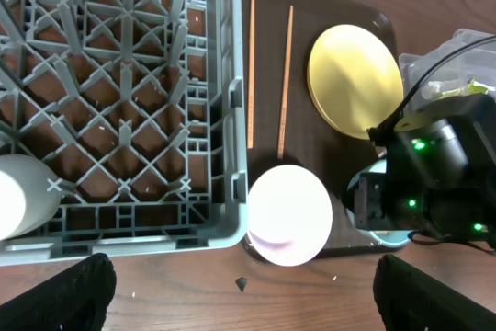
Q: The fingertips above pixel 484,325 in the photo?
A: Yes.
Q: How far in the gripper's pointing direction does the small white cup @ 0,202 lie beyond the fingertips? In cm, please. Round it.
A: 11 cm.
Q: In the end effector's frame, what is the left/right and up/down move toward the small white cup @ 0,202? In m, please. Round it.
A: Left by 0.17 m / down by 0.05 m.
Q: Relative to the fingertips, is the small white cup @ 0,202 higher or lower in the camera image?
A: Higher.
